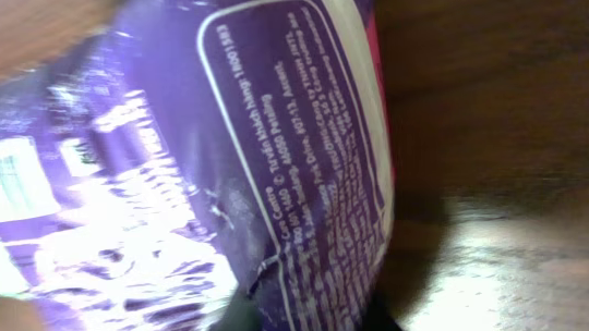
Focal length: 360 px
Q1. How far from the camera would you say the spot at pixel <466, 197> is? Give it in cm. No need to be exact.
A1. It's 10 cm away.

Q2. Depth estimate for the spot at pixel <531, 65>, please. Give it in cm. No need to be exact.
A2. Roughly 8 cm.

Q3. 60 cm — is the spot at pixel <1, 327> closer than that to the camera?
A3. Yes.

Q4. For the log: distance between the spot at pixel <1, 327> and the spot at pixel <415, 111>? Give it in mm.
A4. That's roughly 460 mm.

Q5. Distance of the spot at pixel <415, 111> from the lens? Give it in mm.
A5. Depth: 95 mm.

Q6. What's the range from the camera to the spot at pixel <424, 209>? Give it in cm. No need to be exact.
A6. It's roughly 10 cm from the lens.

